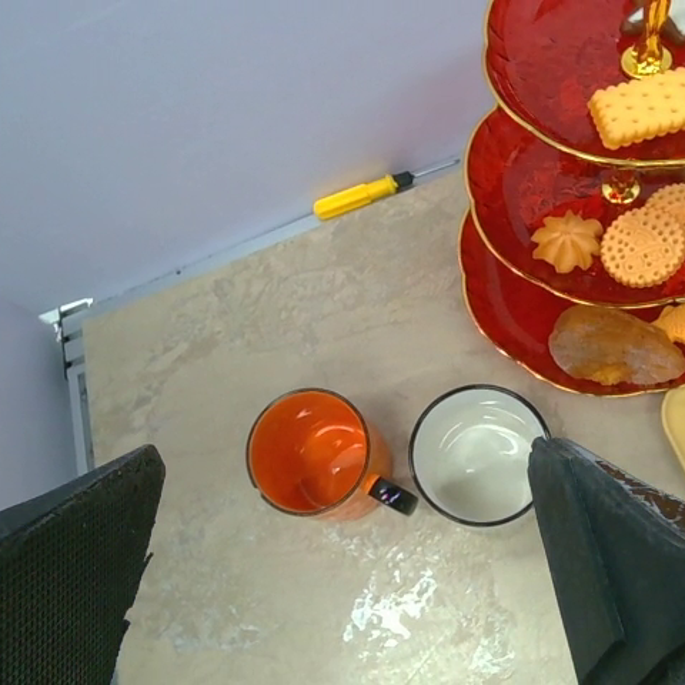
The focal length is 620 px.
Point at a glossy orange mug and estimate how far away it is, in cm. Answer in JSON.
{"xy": [317, 453], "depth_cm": 50.2}
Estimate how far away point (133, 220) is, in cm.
54.8
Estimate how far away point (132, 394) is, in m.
0.57
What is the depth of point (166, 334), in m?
0.58
